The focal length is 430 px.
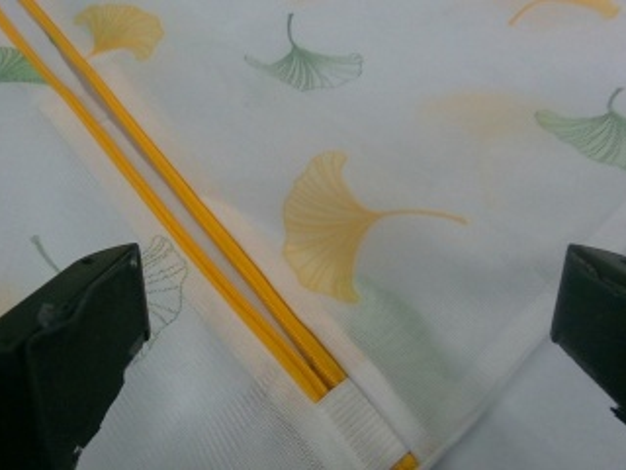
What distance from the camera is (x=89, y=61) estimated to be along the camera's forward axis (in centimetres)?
20.2

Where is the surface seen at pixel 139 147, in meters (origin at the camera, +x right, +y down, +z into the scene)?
(-0.072, -0.036, 0.176)

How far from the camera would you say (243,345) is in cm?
13.7

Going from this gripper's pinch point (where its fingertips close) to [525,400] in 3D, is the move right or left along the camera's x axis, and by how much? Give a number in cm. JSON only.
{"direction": "right", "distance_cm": 5.6}

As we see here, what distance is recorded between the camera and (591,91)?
0.190 m

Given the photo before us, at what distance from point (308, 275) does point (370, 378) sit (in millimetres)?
40

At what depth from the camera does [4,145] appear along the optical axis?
0.177 metres

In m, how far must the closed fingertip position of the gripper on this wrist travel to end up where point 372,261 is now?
0.040

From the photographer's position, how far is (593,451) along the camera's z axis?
12.2 cm

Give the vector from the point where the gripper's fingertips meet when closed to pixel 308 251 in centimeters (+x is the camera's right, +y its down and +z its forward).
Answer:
(-1.0, 0.0, 4.0)

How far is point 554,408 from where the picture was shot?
0.127 metres

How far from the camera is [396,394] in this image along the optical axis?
12.9 cm

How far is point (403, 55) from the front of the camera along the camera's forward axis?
0.668 feet

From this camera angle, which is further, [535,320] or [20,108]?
[20,108]

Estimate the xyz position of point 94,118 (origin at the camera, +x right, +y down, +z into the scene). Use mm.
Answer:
(-95, -51, 184)

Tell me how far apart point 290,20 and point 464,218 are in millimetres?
142

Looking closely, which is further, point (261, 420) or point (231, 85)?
point (231, 85)

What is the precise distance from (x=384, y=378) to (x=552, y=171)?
0.351 feet

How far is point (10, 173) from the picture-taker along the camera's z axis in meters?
0.170

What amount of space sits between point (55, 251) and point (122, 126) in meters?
0.061

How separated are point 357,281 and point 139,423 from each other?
0.081m

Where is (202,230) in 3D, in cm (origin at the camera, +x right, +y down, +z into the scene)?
(-4.1, -0.2, 15.8)

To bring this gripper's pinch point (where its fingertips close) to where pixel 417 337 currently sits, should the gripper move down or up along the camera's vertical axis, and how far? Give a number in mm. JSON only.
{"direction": "down", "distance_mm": 27}

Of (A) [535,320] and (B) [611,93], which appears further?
(B) [611,93]

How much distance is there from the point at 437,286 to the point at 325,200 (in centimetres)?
5.2
